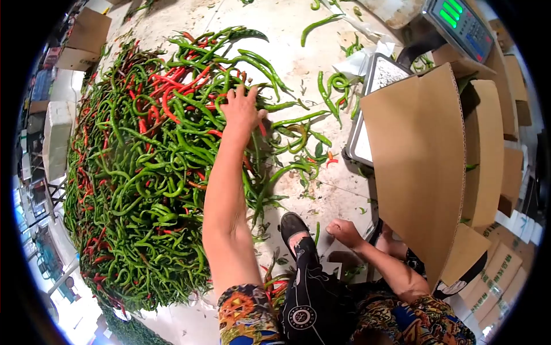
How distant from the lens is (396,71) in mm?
363

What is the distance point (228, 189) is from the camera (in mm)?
281

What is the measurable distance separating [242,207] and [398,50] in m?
0.719

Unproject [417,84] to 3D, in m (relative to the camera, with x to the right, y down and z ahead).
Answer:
(0.204, -0.134, 0.177)

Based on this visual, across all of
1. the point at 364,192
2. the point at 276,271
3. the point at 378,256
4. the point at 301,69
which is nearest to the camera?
the point at 378,256

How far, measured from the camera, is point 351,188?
0.544 meters

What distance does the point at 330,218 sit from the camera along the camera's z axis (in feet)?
1.867

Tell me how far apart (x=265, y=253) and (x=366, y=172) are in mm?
459

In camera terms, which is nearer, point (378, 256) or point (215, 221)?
point (215, 221)

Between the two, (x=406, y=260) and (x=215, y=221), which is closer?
(x=215, y=221)

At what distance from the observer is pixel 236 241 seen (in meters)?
0.256

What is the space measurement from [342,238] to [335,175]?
20.0 cm

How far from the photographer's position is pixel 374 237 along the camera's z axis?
52.9 cm

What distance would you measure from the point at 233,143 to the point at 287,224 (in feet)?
1.077

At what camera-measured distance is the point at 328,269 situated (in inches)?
24.47

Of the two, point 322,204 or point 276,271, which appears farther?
point 276,271

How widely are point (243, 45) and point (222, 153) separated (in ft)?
1.279

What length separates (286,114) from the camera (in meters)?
0.498

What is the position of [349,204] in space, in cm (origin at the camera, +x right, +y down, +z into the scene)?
(23.1, 10.2, 55.4)

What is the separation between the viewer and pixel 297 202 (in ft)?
1.824

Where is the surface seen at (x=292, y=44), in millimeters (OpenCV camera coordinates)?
(37, -404, 438)

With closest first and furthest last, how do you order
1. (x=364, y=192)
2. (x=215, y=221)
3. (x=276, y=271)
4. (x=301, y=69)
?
(x=215, y=221) < (x=301, y=69) < (x=364, y=192) < (x=276, y=271)

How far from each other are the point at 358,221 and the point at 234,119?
0.519m
